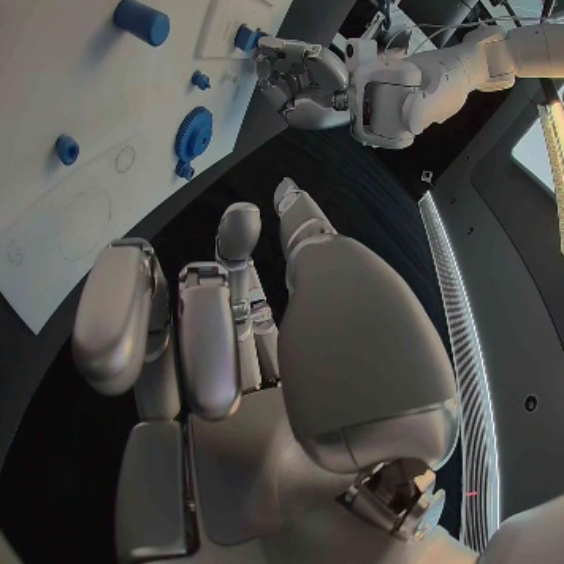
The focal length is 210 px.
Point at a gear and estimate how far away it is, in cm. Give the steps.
Position in the image: (192, 137)
Endpoints: (176, 172), (207, 109)
Span in pixels = sqrt((207 - 176)**2 + (172 - 109)**2) = 70 px
Actual span ~ 7.7 cm
Depth = focal length * actual span / span in pixels = 210 * 7.7 / 70 = 23.1 cm
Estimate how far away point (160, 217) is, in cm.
29.2
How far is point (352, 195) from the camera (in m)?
1.551
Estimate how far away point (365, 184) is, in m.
1.809
